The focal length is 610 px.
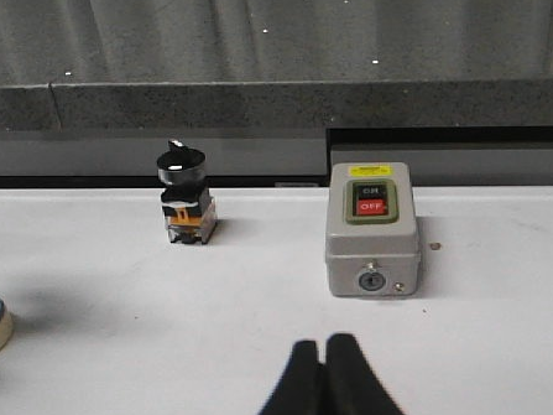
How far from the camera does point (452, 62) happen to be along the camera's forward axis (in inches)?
19.54

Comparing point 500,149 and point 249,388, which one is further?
point 500,149

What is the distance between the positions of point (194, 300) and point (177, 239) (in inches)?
2.86

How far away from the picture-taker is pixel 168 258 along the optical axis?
0.46m

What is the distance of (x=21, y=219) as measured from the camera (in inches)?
20.56

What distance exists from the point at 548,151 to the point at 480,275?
152mm

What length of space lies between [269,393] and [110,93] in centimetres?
28.9

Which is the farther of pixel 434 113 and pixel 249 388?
pixel 434 113

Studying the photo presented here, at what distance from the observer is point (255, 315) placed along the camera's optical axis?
389mm

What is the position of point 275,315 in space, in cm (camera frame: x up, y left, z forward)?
(-6.8, 0.1, 38.7)

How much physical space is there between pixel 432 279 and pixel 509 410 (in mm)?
115

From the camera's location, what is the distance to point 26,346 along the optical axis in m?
0.38

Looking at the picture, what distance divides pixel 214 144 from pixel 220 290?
0.16 metres

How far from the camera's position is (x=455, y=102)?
46.3 cm

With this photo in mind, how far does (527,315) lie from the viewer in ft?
1.20

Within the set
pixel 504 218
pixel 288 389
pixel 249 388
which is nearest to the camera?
pixel 288 389

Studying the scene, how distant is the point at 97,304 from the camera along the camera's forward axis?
1.356 ft

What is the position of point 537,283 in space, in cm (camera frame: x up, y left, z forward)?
(-5.0, -17.1, 39.0)

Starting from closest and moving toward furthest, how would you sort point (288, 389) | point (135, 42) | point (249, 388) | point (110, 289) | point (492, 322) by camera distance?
point (288, 389) → point (249, 388) → point (492, 322) → point (110, 289) → point (135, 42)

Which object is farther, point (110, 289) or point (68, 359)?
point (110, 289)

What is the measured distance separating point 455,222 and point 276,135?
16.6 cm

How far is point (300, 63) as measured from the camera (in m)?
0.52

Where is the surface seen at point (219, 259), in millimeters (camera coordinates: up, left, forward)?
(-38, 41, 448)
